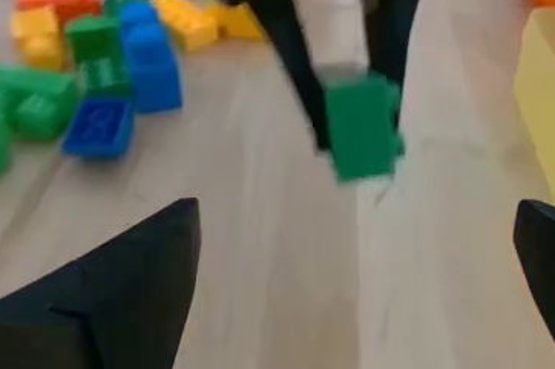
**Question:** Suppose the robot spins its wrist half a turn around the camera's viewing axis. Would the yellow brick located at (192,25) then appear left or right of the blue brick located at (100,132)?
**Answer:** left

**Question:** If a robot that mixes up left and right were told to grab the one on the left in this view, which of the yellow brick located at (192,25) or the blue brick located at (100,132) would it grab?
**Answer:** the yellow brick

